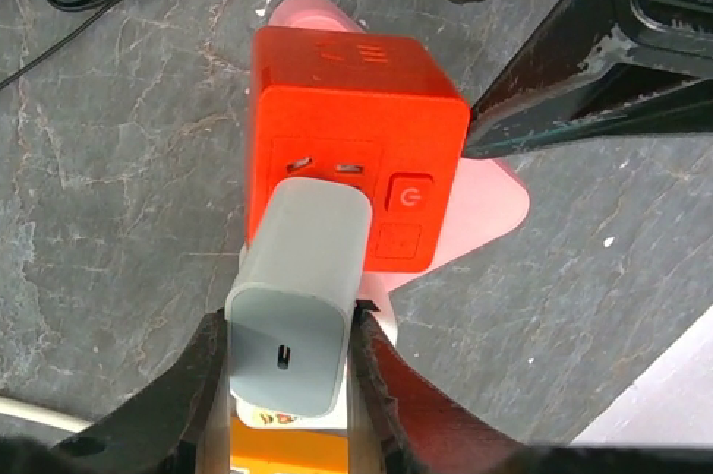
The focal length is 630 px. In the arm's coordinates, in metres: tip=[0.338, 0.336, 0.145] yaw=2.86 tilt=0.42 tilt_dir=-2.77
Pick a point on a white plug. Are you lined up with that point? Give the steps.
White plug: at (296, 286)
Going straight down, the gripper lands at: (293, 323)
Error right in the image ~ -0.001 m
Error up in the image ~ 0.018 m
Image right, in the arm's axes = (cos(yaw), sin(yaw)) = (cos(2.86), sin(2.86)) = (-0.961, 0.278)
Image up, in the arm's axes = (-sin(yaw), cos(yaw)) = (-0.278, -0.961)
Move = error right * image right + error up * image up = -0.001 * (-0.961, 0.278) + 0.018 * (-0.278, -0.961) = (-0.004, -0.018) m
Goal = tip + move = (0.338, 0.336) + (-0.004, -0.018) = (0.334, 0.318) m
Distance to move = sqrt((-0.004)**2 + (-0.018)**2) = 0.018 m
Lined up (within 0.02 m)? 0.018 < 0.02, so yes
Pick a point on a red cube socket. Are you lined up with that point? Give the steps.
Red cube socket: at (360, 114)
Going straight down, the gripper lands at: (293, 323)
Error right in the image ~ 0.034 m
Error up in the image ~ 0.031 m
Image right, in the arm's axes = (cos(yaw), sin(yaw)) = (cos(2.86), sin(2.86)) = (-0.961, 0.278)
Image up, in the arm's axes = (-sin(yaw), cos(yaw)) = (-0.278, -0.961)
Move = error right * image right + error up * image up = 0.034 * (-0.961, 0.278) + 0.031 * (-0.278, -0.961) = (-0.041, -0.020) m
Goal = tip + move = (0.338, 0.336) + (-0.041, -0.020) = (0.297, 0.316) m
Distance to move = sqrt((-0.041)**2 + (-0.020)**2) = 0.046 m
Lined up (within 0.02 m)? 0.046 >= 0.02, so no
